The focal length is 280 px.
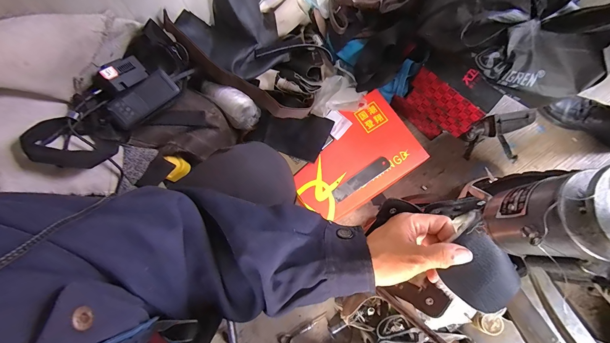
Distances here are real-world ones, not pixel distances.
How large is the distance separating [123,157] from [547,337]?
669 mm

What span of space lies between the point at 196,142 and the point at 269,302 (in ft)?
1.392

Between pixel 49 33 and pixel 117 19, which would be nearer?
pixel 49 33

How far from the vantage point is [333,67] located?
0.683m

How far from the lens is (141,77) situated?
520mm

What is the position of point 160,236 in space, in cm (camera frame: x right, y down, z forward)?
(-13.4, 6.0, 25.5)

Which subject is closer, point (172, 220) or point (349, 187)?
point (172, 220)

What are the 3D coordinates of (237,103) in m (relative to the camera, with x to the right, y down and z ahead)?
(-0.161, -0.162, 0.654)

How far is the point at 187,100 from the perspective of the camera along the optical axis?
57.4cm

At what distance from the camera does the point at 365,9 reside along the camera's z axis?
0.578m

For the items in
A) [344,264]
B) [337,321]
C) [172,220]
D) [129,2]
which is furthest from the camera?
[337,321]

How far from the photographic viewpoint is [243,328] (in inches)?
27.18

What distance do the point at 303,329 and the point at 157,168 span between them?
0.510 meters

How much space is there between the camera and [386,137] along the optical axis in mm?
669

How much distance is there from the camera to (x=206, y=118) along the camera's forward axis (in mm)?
576

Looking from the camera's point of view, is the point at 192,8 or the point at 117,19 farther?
the point at 192,8

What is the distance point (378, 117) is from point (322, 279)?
1.572 ft

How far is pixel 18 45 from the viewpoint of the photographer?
16.28 inches

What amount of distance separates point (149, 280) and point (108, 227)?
57 mm

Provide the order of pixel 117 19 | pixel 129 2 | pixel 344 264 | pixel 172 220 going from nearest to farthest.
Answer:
pixel 172 220 < pixel 344 264 < pixel 117 19 < pixel 129 2

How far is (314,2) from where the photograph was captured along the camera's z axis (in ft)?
2.086

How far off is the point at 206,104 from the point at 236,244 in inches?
16.69

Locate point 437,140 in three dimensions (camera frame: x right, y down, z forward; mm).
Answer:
(376, -87, 784)
